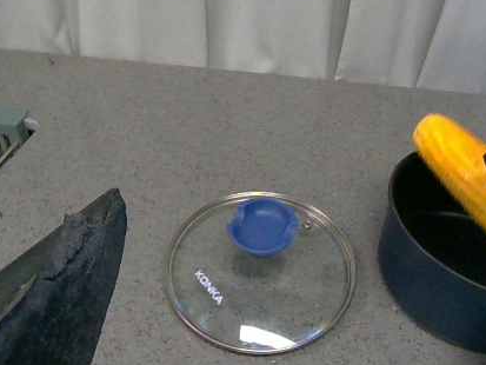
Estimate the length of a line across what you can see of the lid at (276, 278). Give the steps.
True span: about 16.7 cm
Opposite edges: (171, 244), (347, 302)
Apparent span = sqrt((347 - 171)^2 + (302 - 244)^2) = 185 px
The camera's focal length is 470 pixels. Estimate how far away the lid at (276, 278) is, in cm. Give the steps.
Depth = focal length * true span / apparent span = 470 * 16.7 / 185 = 42.4 cm
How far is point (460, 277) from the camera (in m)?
0.327
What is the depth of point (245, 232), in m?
0.399
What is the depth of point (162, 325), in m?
0.369
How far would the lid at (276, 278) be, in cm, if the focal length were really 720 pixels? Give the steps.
Depth = focal length * true span / apparent span = 720 * 16.7 / 185 = 65.0 cm
